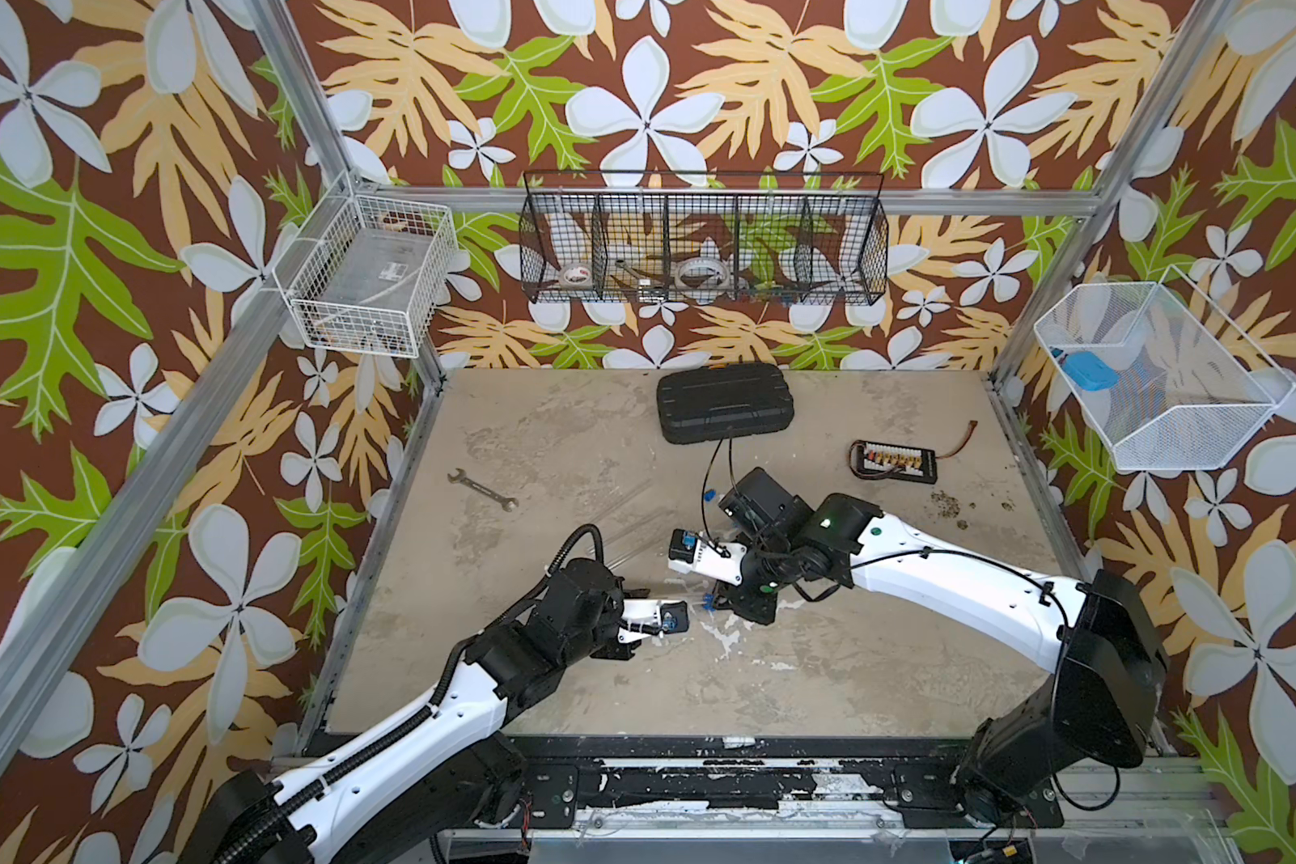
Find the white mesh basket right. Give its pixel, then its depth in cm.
(1171, 387), 82.6 cm
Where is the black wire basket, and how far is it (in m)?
(629, 238), 1.018 m
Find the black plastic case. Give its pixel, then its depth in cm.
(714, 401), 110.2 cm
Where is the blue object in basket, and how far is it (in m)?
(1090, 372), 0.872 m
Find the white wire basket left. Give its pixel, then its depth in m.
(366, 270), 0.870 m
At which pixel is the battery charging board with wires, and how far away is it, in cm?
(870, 458), 107.9 cm
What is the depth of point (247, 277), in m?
0.74
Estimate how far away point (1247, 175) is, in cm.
71.7
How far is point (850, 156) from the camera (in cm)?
91.3
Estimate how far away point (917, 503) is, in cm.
103.8
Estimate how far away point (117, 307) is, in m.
0.56
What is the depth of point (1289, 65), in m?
0.67
